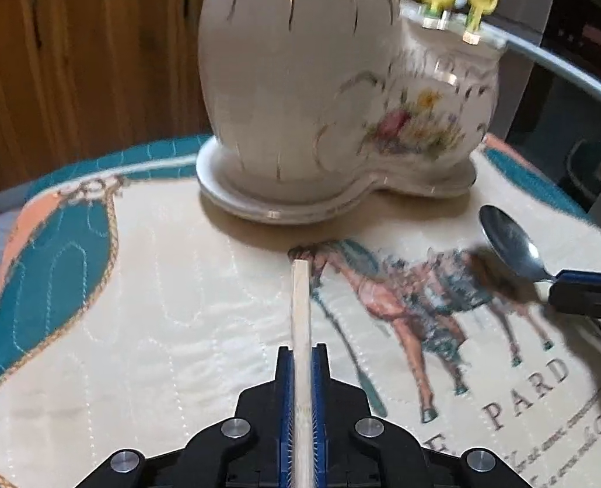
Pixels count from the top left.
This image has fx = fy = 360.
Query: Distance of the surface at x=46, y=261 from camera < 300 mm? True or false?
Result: True
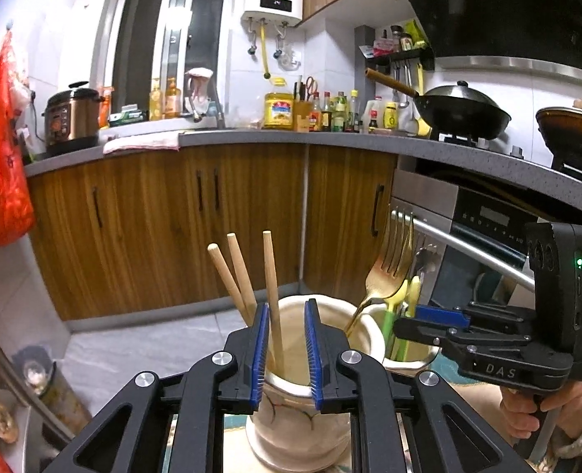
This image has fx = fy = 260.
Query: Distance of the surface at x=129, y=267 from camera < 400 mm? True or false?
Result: False
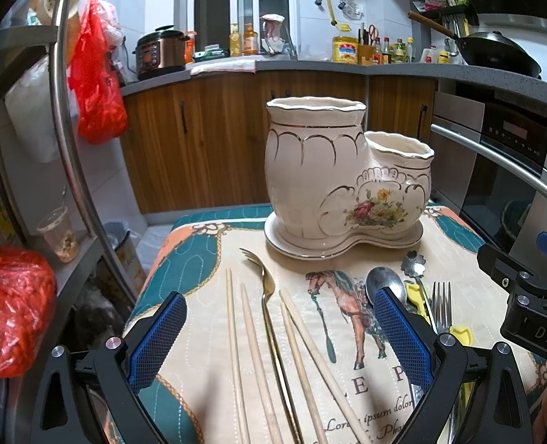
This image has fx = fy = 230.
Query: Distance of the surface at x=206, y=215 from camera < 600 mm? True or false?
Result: True
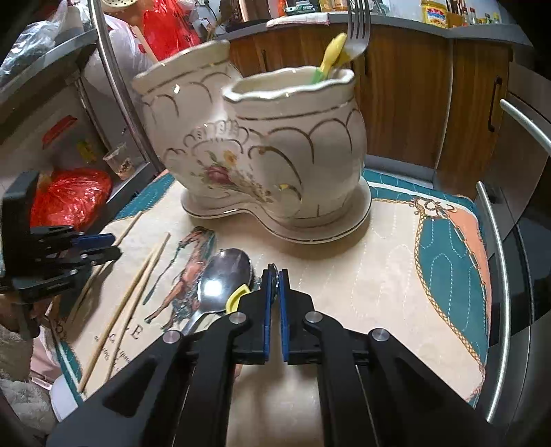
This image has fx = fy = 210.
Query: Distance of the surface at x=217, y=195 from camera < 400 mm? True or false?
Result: True
